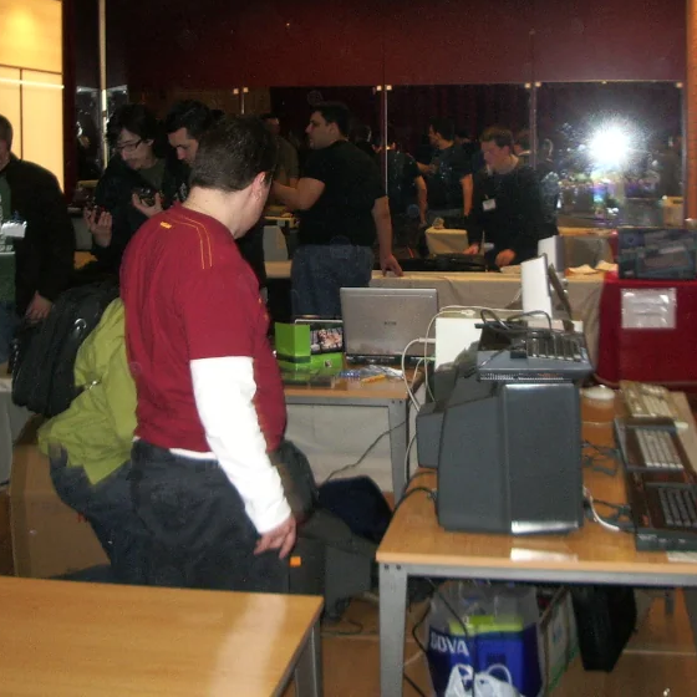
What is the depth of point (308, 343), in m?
4.05
